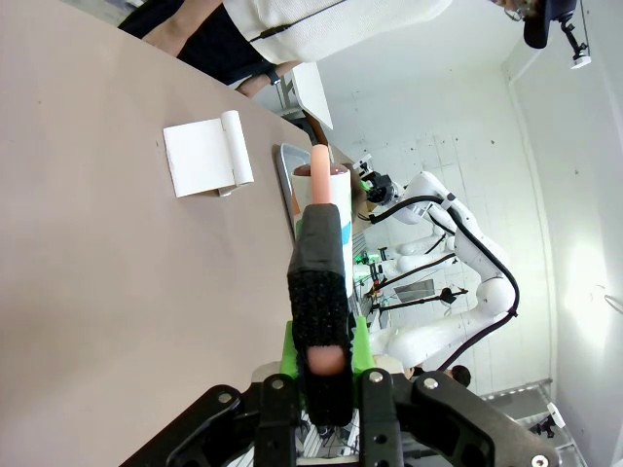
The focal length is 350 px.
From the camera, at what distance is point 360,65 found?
3881mm

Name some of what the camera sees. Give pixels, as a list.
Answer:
- metal tray (289, 161)
- roller (321, 199)

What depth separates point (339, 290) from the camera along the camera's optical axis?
0.105 metres

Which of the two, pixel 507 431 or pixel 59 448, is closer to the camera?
pixel 507 431

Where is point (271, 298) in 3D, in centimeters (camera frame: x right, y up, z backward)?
(-9.5, -9.2, -69.0)

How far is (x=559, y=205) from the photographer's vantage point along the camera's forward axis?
311.8 cm

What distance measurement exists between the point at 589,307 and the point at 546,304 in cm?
103.0

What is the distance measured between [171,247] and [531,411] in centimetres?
437.9

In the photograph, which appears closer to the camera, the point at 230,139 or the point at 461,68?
the point at 230,139

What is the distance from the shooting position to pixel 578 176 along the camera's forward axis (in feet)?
8.508

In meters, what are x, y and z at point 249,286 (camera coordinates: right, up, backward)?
(-0.123, -0.062, -0.614)

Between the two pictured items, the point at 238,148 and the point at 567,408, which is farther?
the point at 567,408

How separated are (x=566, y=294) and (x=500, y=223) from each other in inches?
46.18

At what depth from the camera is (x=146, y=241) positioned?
0.386 m

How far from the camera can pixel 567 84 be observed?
2395mm

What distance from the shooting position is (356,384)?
0.111 metres

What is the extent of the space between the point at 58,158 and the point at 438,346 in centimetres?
102.7

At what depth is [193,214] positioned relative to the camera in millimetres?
490
